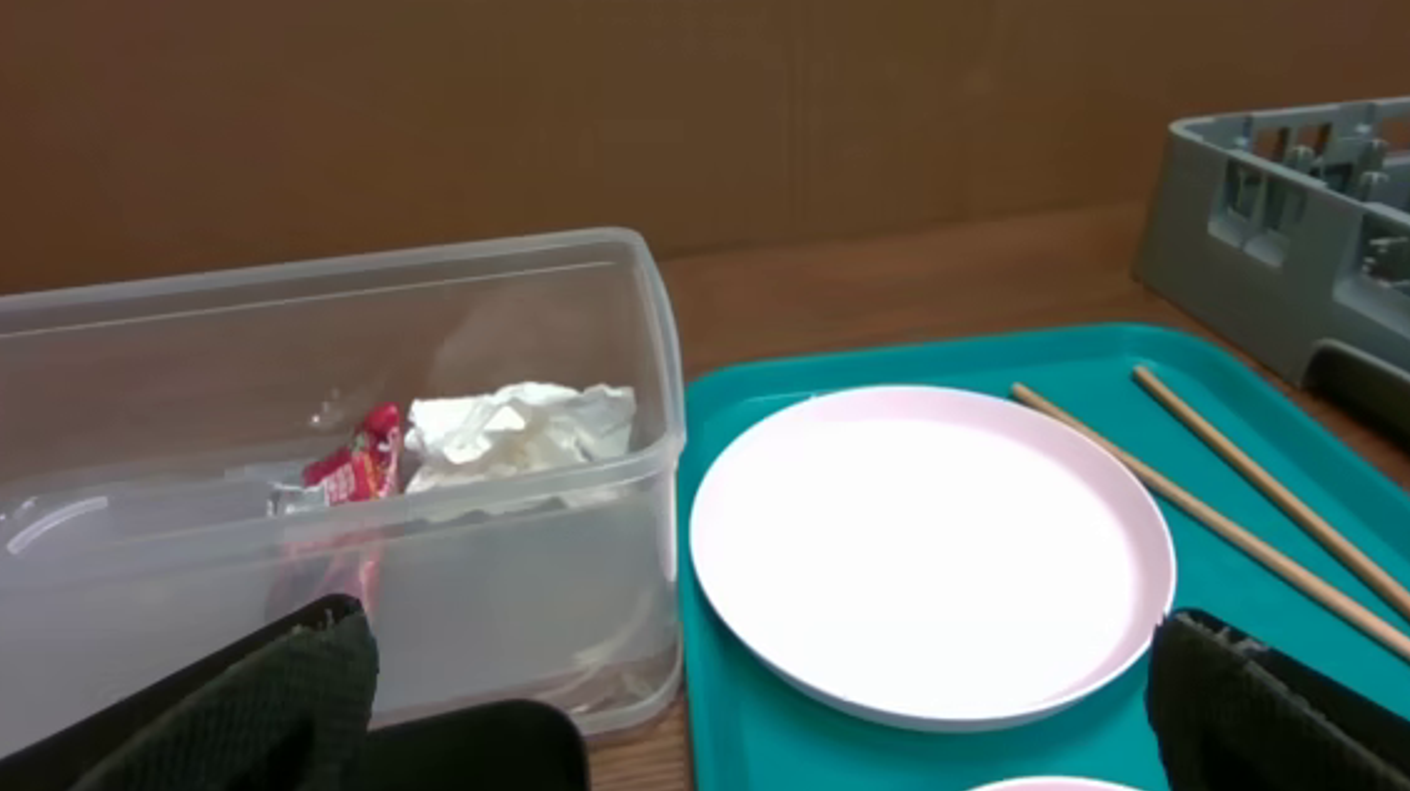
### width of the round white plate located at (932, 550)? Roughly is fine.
0.18 m.

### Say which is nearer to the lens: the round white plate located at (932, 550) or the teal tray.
The teal tray.

